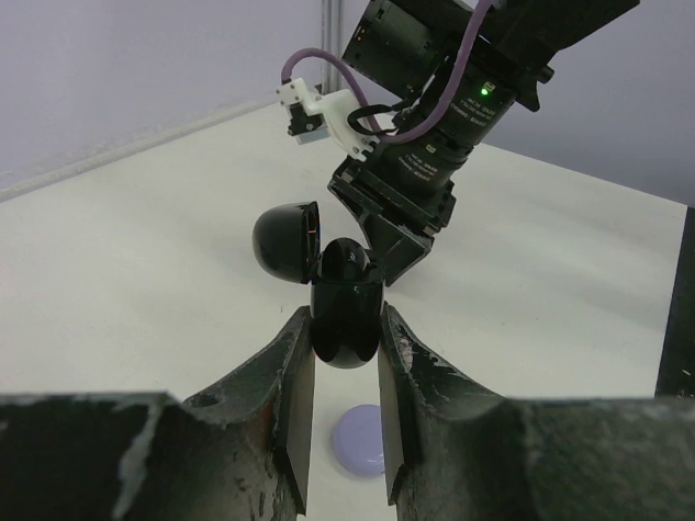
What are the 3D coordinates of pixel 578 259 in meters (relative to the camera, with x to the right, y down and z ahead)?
(0.264, -0.001, 0.483)

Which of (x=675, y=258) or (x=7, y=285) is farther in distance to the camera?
(x=675, y=258)

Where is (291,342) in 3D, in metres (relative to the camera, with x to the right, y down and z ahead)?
(-0.014, 0.021, 0.108)

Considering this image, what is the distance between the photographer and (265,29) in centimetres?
74.9

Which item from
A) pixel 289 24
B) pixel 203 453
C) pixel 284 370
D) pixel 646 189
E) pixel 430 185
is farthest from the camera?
pixel 289 24

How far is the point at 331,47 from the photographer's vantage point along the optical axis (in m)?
0.879

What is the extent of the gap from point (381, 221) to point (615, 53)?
0.527 meters

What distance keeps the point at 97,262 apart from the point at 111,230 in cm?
5.7

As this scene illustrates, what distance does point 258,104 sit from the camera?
2.644 ft

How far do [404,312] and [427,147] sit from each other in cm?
16.4

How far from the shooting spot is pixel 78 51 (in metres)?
0.531

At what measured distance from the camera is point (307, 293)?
422 mm

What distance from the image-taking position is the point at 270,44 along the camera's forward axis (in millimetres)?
775

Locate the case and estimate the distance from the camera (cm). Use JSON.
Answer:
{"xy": [345, 326], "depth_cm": 11.8}

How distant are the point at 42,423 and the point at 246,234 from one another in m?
0.473

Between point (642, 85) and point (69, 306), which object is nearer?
point (69, 306)

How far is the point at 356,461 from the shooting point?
0.917 ft

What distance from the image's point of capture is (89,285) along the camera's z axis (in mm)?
418
